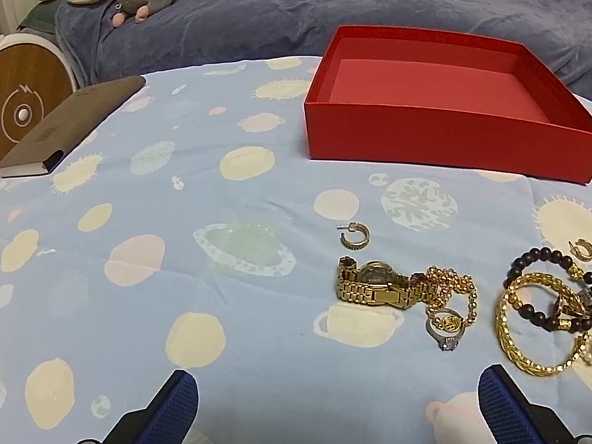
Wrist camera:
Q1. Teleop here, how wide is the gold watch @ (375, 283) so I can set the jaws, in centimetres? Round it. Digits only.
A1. 2

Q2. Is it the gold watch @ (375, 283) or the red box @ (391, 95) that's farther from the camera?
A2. red box

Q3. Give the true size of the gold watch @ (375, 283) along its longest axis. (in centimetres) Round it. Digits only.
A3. 5

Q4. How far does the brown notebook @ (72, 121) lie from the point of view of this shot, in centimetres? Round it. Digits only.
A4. 34

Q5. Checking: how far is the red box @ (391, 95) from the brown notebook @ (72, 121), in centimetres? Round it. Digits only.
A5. 40

